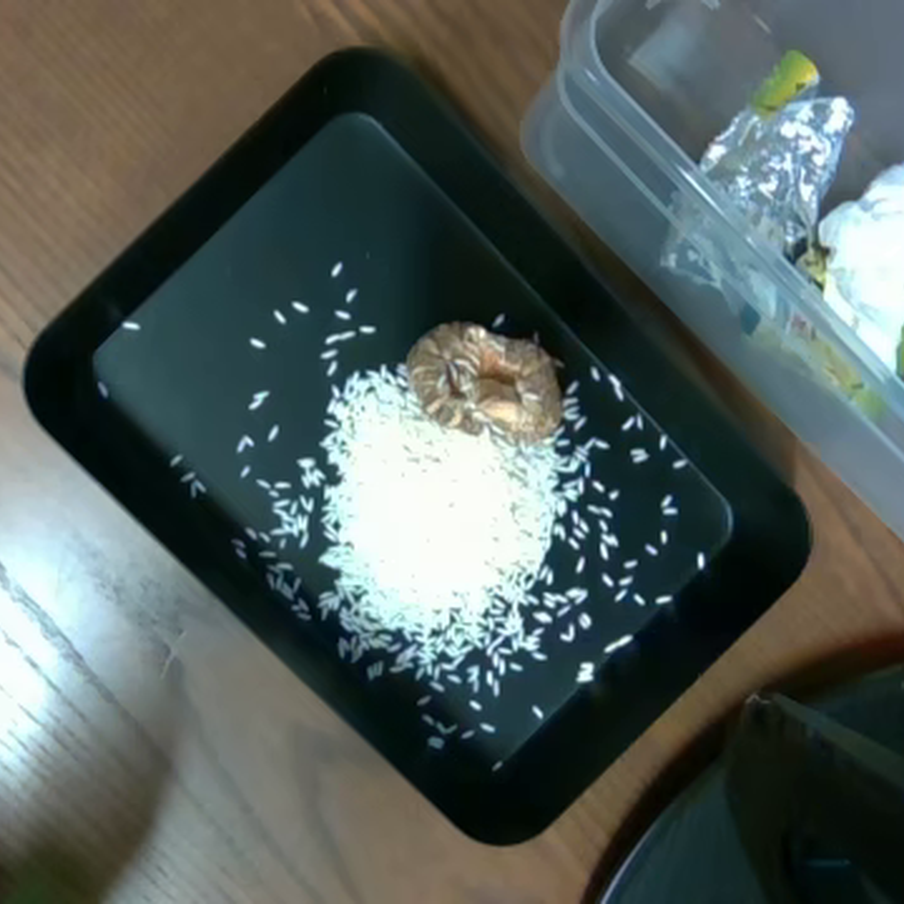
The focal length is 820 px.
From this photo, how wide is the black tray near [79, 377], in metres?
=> I'd estimate 0.198 metres.
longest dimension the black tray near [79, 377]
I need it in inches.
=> It's about 11.0 inches long.
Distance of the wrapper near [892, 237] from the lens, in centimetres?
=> Roughly 32.1 centimetres.
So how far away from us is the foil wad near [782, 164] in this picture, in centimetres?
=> Approximately 32.1 centimetres.
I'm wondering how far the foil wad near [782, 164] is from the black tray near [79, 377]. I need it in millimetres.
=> Estimated: 292 millimetres.
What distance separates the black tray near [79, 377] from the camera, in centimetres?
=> Looks like 32.6 centimetres.
